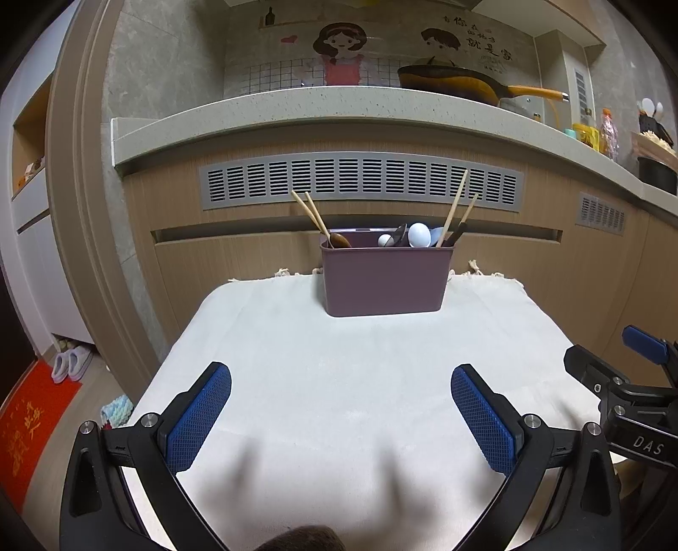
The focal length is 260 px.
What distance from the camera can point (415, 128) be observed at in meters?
0.350

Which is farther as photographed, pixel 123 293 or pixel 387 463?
pixel 123 293

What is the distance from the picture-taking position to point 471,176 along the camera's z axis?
38.3cm

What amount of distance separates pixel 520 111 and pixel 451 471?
124.5cm

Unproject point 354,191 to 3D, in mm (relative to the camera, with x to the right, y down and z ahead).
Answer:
(22, -153, 403)

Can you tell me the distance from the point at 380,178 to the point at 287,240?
0.189m

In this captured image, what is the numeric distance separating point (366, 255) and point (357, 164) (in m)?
0.161

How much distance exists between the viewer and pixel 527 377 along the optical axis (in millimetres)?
245

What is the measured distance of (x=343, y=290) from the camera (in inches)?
14.01

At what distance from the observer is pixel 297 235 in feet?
1.441

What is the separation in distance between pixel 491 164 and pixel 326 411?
0.459 metres

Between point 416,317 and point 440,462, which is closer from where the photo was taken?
point 440,462

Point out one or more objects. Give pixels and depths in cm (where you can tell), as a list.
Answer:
- stone counter (339, 106): 31.7 cm
- white spoon (419, 235): 37.0 cm
- maroon utensil holder (383, 279): 35.0 cm
- red mat (29, 424)
- white cloth-covered table (339, 381): 26.7 cm
- yellow pan (462, 84): 43.9 cm

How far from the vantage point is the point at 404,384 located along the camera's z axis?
260mm

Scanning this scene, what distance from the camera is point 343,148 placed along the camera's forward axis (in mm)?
370

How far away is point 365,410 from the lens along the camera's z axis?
9.14 inches

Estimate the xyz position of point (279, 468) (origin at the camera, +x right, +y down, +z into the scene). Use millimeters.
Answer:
(-51, 151, 175)
